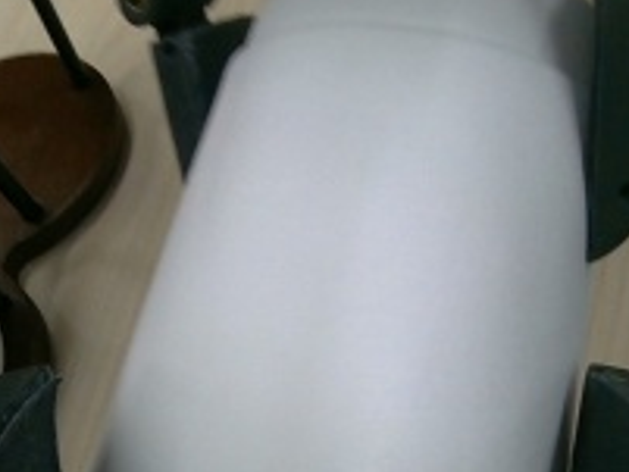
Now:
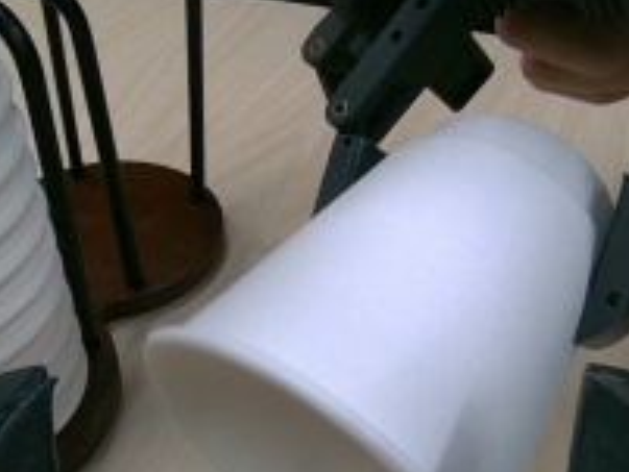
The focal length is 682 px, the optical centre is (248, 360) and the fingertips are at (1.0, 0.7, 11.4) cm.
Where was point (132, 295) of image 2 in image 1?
[34, 230]
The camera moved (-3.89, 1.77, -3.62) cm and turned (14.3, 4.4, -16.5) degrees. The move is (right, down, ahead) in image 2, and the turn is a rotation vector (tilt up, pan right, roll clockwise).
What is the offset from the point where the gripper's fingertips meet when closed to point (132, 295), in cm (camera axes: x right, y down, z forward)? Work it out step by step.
Same point in image 1: (34, 230)
Lens distortion: small
Corrected for the turn = (34, 230) rotated by (-14.3, -4.4, 16.5) degrees = (4, 336)
Disparity in x = 4 − 132 = -128 px
Pixels from centre = 4 − 248 = -244 px
Depth = (focal length × move right − pixels from centre × move ahead) / disparity = (682 × (-3.89) − (-244) × (-3.62)) / (-128) = (-2652.98 − 883.28) / (-128) = -3536.26 / (-128) = 27.6 cm
Right of the camera = (x − centre x) × depth / focal length = (132 − 248) × 27.6 / 682 = -4.7 cm
Down from the camera = (y − centre y) × depth / focal length = (295 − 360) × 27.6 / 682 = -2.6 cm
From the fingertips = (right, down, depth) − fingertips = (-4.7, -2.6, 27.6) − (1.0, 0.7, 11.4) = (-5.7, -3.3, 16.2) cm
Is that point where the fingertips would close? no
